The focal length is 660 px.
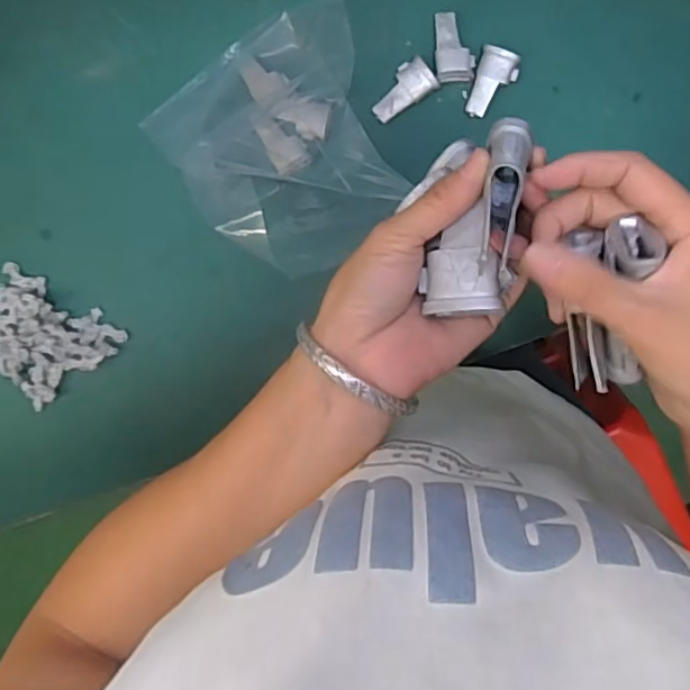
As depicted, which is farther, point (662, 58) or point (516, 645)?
point (662, 58)

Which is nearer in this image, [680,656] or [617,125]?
[680,656]

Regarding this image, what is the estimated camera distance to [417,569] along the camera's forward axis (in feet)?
0.745

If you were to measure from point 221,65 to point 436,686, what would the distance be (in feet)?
1.782

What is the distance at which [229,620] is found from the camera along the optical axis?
228 mm

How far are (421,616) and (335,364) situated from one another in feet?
0.337

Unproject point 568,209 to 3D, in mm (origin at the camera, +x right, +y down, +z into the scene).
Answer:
(96, -58, 263)

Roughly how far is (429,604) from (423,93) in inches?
18.17

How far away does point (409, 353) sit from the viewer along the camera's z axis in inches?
11.11

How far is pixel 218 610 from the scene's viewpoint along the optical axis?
23.5cm

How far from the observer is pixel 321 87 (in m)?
0.566

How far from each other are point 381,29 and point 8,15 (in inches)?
13.47

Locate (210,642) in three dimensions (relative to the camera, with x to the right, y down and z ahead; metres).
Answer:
(-0.038, 0.088, 0.225)

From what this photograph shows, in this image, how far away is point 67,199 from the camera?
0.630m

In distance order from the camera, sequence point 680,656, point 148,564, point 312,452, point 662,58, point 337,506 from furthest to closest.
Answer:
point 662,58
point 148,564
point 312,452
point 337,506
point 680,656

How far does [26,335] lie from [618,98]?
57.2cm

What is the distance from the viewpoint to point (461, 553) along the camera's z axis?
0.757ft

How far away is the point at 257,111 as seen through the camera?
0.582 metres

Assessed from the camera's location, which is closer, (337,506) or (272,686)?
(272,686)

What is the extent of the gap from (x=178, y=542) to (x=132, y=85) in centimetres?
45.0

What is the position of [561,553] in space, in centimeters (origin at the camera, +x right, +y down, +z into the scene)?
(7.4, 6.8, 22.5)

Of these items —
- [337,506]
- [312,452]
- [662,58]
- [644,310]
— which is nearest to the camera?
[644,310]

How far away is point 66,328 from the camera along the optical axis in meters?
0.626
